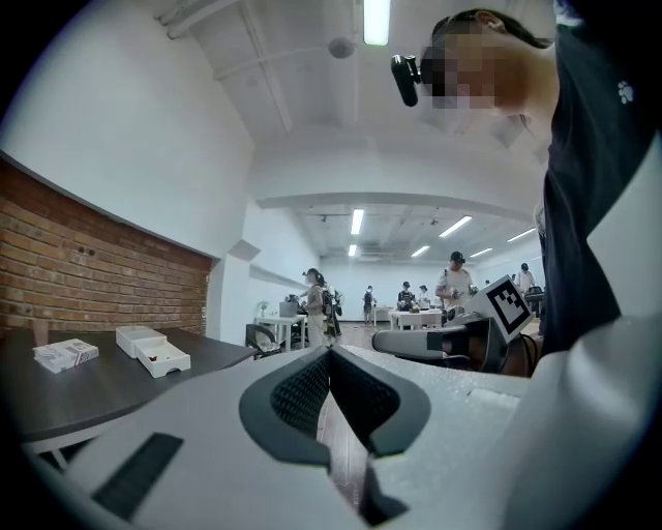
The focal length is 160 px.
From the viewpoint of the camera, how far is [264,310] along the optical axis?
235.7cm

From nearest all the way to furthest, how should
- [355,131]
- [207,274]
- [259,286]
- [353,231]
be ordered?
[207,274]
[355,131]
[259,286]
[353,231]

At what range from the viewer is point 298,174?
1670mm

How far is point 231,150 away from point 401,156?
6.682 feet

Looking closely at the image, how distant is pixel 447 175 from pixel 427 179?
1.100ft

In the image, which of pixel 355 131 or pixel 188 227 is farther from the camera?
pixel 355 131

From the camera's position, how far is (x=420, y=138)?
1664 mm

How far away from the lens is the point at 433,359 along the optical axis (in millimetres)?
126

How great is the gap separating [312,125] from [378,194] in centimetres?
150.3

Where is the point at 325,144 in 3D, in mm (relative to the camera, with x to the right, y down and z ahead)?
(-64, -1580, 1733)

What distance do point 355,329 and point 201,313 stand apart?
14.684 feet

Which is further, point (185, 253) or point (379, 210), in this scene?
point (379, 210)

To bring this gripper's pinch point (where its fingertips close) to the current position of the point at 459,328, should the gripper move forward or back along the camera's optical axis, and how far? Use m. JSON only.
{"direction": "forward", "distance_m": 0.021}

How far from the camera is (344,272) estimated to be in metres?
5.68

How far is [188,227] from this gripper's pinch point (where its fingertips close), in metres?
1.51

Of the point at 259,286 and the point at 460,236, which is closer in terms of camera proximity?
the point at 259,286

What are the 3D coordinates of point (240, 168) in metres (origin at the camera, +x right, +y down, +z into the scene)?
(-1.107, -1.209, 1.595)

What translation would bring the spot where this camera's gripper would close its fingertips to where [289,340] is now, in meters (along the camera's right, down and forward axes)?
(-0.611, 1.036, 2.023)

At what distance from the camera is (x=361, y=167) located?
1.62 metres

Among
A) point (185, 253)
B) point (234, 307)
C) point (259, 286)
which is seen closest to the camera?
point (185, 253)

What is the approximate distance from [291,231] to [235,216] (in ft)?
6.65

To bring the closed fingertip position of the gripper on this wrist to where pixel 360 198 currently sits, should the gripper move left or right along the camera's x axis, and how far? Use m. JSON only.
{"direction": "right", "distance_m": 0.331}

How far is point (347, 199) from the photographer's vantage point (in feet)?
5.51

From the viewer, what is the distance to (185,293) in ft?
3.58

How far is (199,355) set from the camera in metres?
0.62

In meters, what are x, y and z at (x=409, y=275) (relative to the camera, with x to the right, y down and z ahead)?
(2.895, 0.365, 5.382)

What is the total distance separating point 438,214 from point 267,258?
430.6cm
